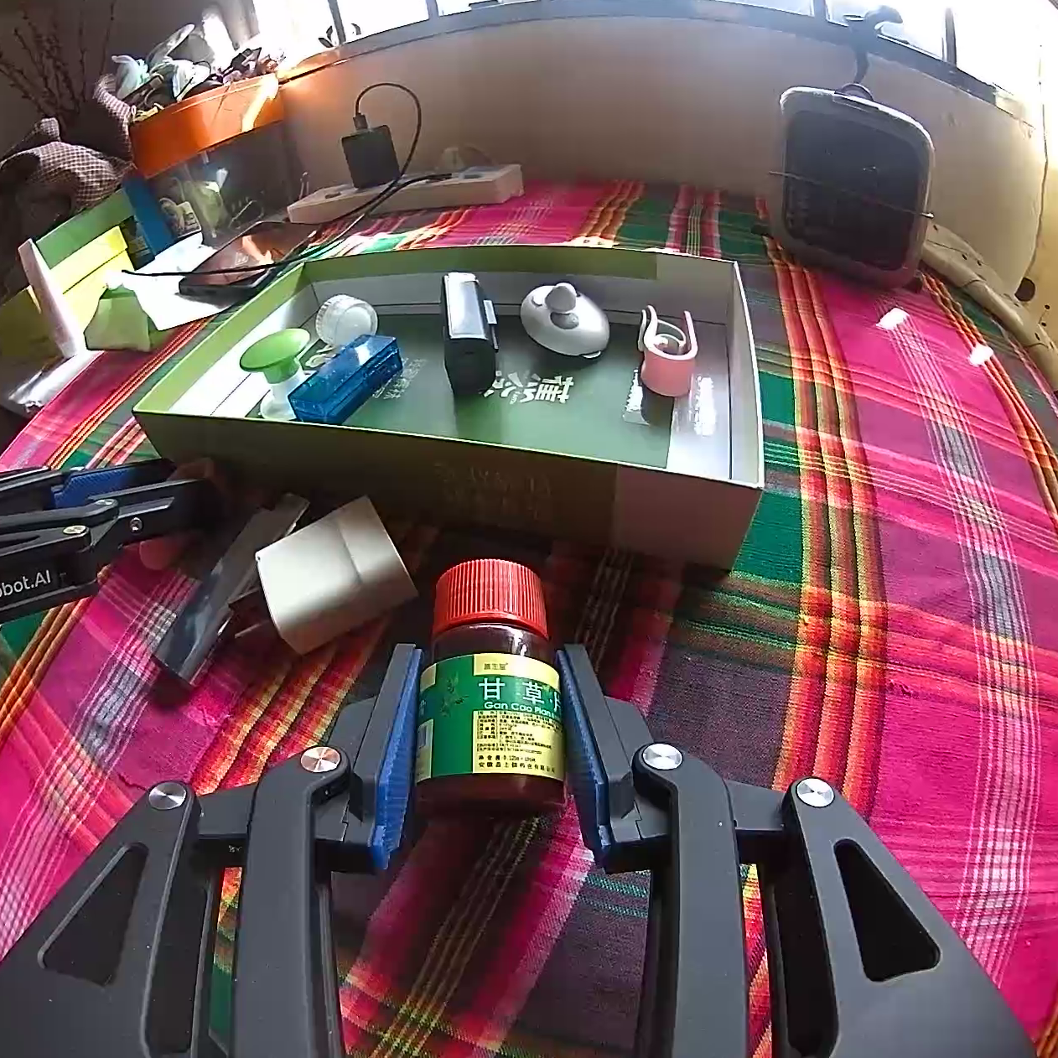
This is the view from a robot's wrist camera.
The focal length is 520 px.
A grasp on the brown medicine bottle at 492,707 requires a jaw opening of about 3.0 cm.
Looking through the camera, the brown medicine bottle at 492,707 is about 9.5 cm away.
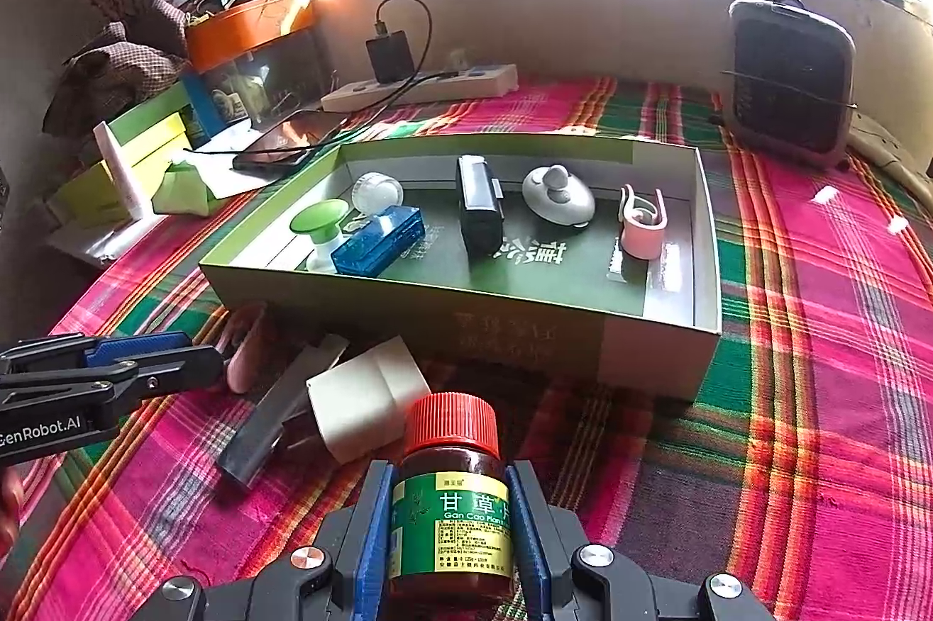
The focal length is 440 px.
A grasp on the brown bottle at 453,512 requires a jaw opening of about 2.8 cm.
Looking through the camera, the brown bottle at 453,512 is about 9.4 cm away.
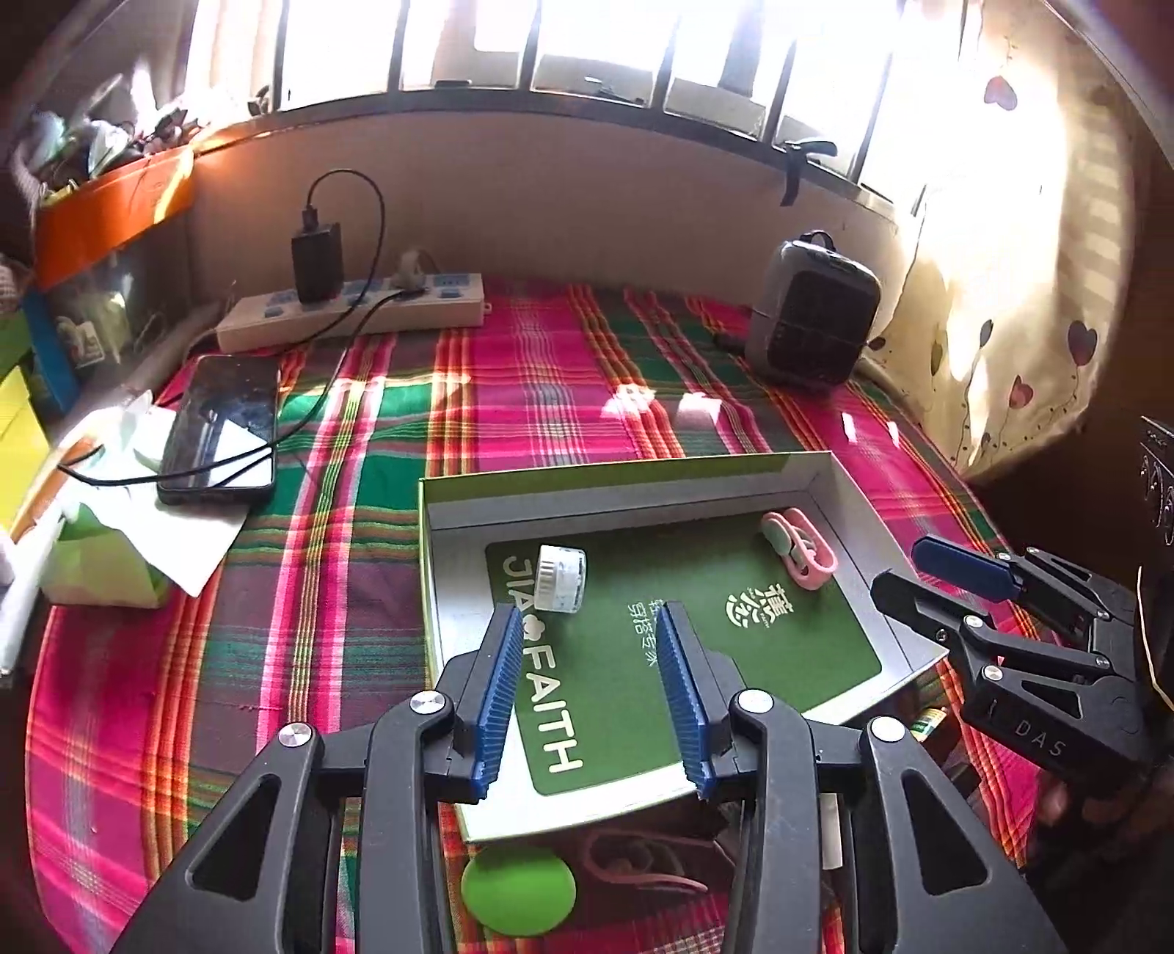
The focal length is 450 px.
Looking through the camera, the phone at 219,430 is about 20.8 cm away.
